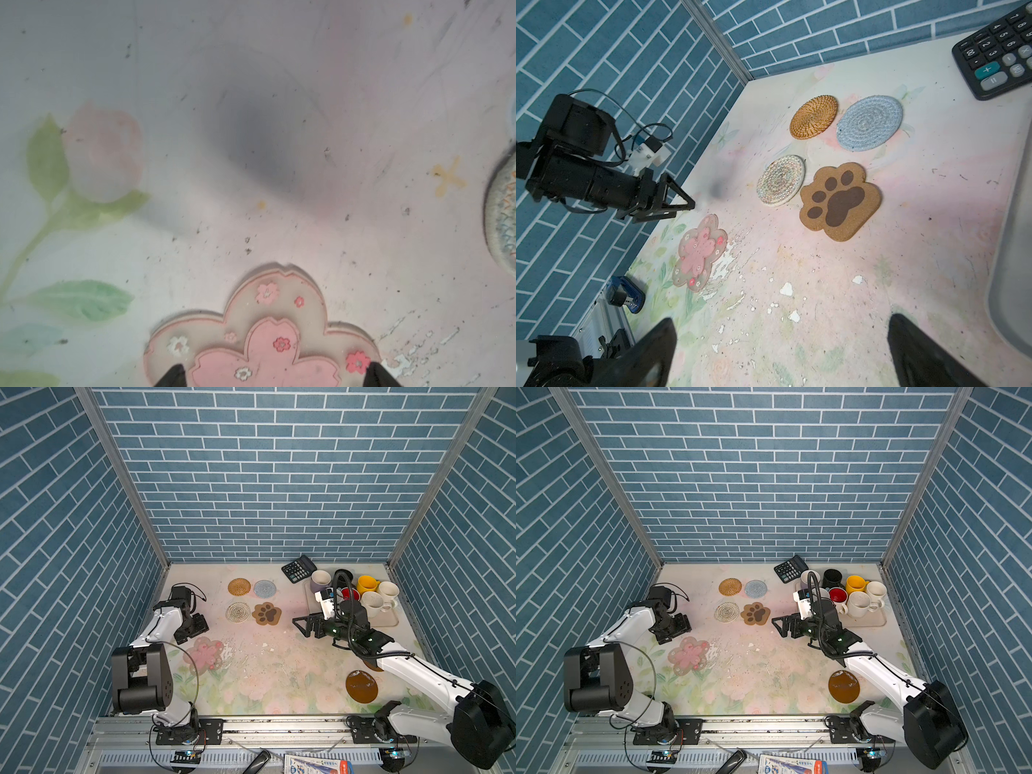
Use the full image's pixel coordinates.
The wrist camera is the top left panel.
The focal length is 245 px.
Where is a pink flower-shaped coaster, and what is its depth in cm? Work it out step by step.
Location: (262, 365)
Endpoints: (145, 347), (376, 347)
Apparent size = 376 - 145 = 231 px
Real size ~ 15.2 cm
Distance = focal length * real size / apparent size = 245 * 15.2 / 231 = 16.1 cm
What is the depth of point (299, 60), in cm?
12.3
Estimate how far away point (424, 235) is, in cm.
15.4
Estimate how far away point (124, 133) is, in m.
0.122
